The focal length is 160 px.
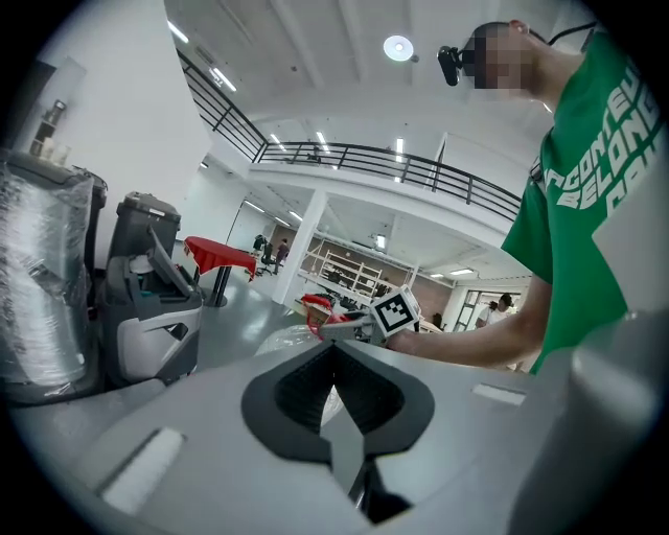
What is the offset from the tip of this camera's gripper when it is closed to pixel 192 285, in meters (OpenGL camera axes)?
(-0.831, -0.062, -0.635)

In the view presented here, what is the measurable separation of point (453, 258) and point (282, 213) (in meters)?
6.332

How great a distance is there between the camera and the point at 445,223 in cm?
216.3

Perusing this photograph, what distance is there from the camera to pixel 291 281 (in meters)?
2.908

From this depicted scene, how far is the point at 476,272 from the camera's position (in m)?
3.311

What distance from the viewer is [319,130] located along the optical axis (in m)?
5.055

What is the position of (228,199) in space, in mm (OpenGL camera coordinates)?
(-3435, 2203, -4402)

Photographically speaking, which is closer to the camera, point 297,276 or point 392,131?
point 297,276

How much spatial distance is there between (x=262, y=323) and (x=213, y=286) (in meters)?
1.188

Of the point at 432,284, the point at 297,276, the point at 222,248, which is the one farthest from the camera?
the point at 432,284

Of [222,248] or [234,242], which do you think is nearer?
[222,248]

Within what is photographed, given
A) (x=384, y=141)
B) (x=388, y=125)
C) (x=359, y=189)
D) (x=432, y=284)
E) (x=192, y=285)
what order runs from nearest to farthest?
(x=192, y=285) < (x=359, y=189) < (x=388, y=125) < (x=384, y=141) < (x=432, y=284)

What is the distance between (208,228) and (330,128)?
5538 mm

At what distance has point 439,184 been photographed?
2.499 m

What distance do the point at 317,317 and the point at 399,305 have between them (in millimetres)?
2784

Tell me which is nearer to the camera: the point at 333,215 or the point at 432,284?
the point at 333,215

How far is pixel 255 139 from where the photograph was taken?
335.4 cm

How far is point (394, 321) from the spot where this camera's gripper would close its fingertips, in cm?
19.9

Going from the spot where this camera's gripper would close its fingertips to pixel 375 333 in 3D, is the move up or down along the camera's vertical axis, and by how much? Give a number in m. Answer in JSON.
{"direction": "down", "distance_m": 0.078}

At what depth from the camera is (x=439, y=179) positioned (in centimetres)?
250.3

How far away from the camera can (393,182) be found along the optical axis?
2389 mm

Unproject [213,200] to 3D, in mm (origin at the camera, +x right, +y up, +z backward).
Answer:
(-3634, 2014, -3934)

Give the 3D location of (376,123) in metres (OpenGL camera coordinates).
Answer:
(1.363, 4.479, -3.877)

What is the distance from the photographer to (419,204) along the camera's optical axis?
230.3 centimetres

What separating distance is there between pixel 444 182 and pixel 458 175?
443 millimetres

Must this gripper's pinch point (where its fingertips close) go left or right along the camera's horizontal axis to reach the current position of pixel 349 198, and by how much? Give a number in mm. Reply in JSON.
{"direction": "right", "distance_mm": 288}

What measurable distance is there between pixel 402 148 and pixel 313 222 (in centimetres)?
441.9
